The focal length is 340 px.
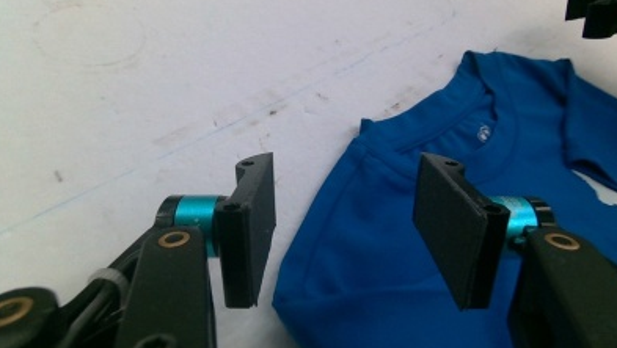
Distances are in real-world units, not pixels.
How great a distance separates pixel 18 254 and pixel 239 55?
0.137 meters

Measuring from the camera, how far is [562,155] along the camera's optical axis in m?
0.212

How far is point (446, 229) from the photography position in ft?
0.287

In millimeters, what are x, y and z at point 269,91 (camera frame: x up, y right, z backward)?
(44, -21, -184)

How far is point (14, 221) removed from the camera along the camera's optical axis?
12.0 centimetres

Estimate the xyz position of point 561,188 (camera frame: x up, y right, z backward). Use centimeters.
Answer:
(-0.9, 14.7, -19.4)

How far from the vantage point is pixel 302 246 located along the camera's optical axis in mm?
135

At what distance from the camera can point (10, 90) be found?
148 mm

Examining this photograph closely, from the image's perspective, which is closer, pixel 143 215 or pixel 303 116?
pixel 143 215

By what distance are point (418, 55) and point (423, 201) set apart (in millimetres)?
172

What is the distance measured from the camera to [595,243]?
0.576ft

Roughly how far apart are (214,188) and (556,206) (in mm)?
182

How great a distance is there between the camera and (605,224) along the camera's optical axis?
186 millimetres

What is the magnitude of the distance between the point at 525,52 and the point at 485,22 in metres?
0.043

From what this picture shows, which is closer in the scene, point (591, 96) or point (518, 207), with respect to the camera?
point (518, 207)

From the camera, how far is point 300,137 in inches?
6.77

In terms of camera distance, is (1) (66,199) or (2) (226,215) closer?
(2) (226,215)

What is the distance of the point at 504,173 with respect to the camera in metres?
0.187

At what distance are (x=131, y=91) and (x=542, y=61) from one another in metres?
0.276

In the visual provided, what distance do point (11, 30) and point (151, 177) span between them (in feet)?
0.355

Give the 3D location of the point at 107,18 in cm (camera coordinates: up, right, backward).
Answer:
(8.5, -10.9, -18.7)

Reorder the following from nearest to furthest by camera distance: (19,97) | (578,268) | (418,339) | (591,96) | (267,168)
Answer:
(578,268) → (267,168) → (418,339) → (19,97) → (591,96)

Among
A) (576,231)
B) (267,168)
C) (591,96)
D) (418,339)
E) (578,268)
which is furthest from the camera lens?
(591,96)
